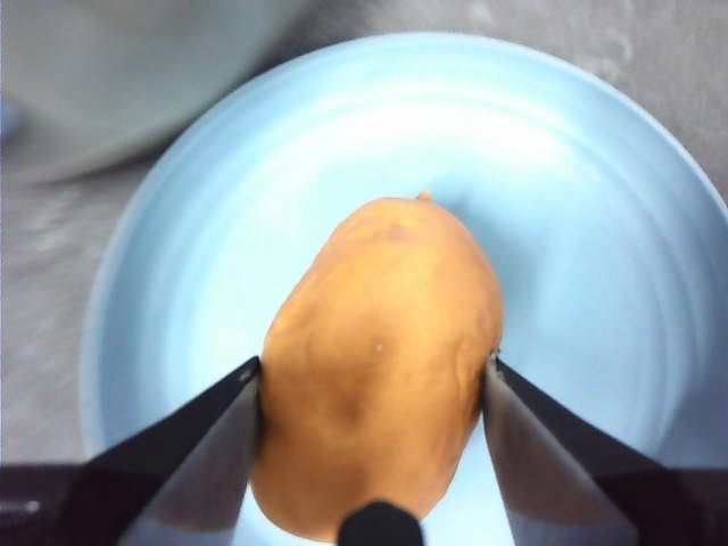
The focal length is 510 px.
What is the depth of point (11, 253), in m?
0.202
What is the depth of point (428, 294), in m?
0.111
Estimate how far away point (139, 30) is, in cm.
14.6
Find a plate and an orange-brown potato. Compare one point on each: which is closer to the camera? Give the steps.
Plate: pixel (600, 224), depth ≈ 17.1 cm
Orange-brown potato: pixel (382, 338), depth ≈ 10.6 cm
Comparison: 10.6 < 17.1
Closer: orange-brown potato
